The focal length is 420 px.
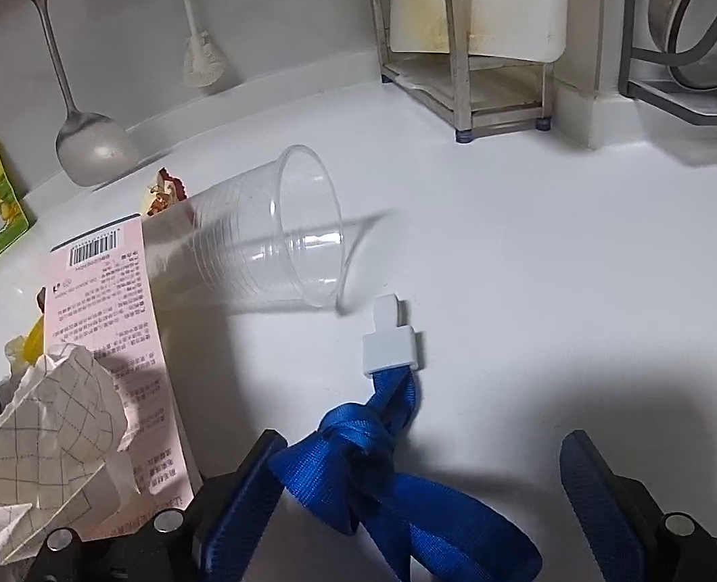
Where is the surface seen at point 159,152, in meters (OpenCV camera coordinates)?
(-0.238, -0.167, 0.434)

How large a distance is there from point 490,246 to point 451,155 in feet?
0.34

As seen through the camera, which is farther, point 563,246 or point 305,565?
point 563,246

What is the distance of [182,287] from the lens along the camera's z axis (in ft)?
0.60

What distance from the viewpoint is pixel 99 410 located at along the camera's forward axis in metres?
0.10

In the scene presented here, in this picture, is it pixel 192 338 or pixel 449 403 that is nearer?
pixel 449 403

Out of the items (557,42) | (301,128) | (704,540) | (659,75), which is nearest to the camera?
(704,540)

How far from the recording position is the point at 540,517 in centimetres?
10.3

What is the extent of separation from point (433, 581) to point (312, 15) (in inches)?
19.45

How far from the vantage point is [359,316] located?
7.04 inches

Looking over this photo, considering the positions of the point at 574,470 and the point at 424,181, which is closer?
the point at 574,470

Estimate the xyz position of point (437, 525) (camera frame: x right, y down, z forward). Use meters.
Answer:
(0.017, 0.053, 0.082)

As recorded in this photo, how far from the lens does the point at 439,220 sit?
219 mm

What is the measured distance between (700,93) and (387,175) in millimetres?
254

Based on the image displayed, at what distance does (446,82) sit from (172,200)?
23.6cm

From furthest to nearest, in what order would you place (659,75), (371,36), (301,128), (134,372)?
1. (371,36)
2. (301,128)
3. (659,75)
4. (134,372)

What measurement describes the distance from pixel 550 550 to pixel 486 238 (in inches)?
5.86

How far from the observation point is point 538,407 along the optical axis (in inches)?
5.12

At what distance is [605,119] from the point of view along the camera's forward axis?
243mm

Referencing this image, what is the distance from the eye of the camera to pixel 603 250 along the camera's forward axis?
0.591 ft

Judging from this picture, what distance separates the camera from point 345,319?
0.586 feet

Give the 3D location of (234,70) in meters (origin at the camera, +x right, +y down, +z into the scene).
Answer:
(-0.147, -0.249, 0.409)

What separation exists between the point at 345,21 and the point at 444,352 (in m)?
0.42
